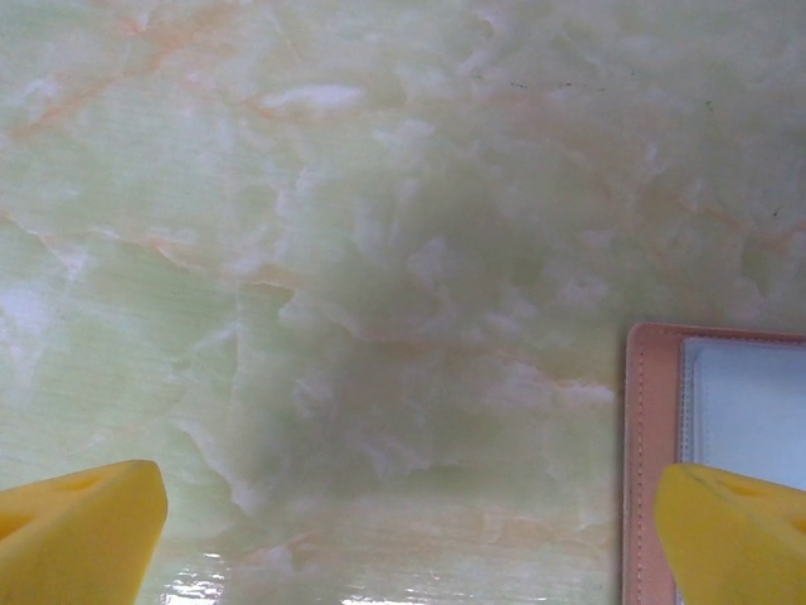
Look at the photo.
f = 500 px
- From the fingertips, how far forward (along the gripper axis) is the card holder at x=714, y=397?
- Still 5.3 cm.
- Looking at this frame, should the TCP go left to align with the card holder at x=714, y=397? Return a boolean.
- False
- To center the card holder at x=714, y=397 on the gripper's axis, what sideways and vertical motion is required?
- Shift 9.5 cm to the right and 2.9 cm down.
